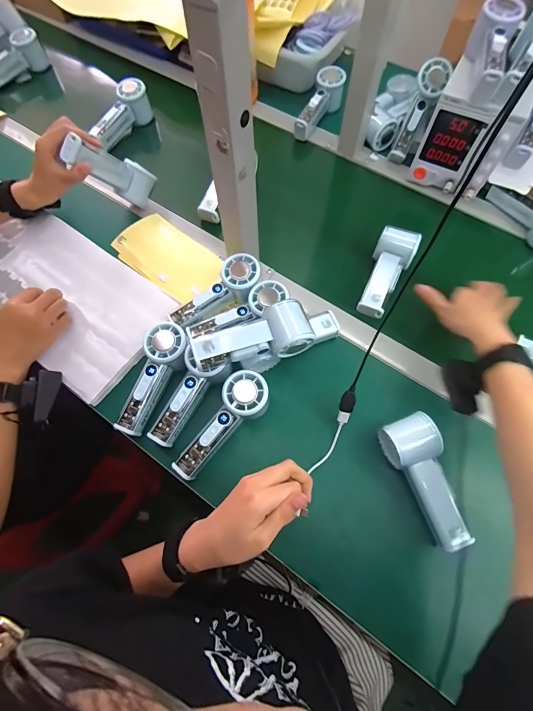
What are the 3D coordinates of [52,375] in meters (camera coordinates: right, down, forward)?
(-0.293, 0.027, 0.464)

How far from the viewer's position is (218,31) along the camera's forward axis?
10.39 inches

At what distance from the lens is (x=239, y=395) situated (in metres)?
0.42

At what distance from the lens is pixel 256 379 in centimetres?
42.8

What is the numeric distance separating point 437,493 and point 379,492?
6.9 cm

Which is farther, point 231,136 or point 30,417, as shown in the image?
point 30,417

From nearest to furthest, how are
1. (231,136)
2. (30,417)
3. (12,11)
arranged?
1. (231,136)
2. (30,417)
3. (12,11)

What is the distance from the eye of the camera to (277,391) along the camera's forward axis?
0.49 m

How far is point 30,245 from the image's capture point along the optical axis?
0.58m

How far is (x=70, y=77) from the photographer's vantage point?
0.87 m

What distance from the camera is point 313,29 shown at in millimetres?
710

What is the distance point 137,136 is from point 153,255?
0.995 feet

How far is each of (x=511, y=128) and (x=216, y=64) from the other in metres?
0.46

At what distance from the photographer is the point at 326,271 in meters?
0.98

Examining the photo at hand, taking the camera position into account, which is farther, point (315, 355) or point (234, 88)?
point (315, 355)

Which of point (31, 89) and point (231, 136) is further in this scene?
point (31, 89)

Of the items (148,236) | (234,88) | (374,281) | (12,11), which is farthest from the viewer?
(12,11)

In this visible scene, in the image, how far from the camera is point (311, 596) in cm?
50.9

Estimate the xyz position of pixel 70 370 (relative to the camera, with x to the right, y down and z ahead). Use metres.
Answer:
(-0.281, 0.022, 0.485)

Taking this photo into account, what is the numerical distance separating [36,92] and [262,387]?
3.353 feet

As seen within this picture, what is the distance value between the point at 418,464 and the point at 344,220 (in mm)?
647

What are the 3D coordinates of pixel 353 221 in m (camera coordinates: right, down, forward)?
(0.216, -0.334, 0.842)

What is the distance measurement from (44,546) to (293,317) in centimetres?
83.7
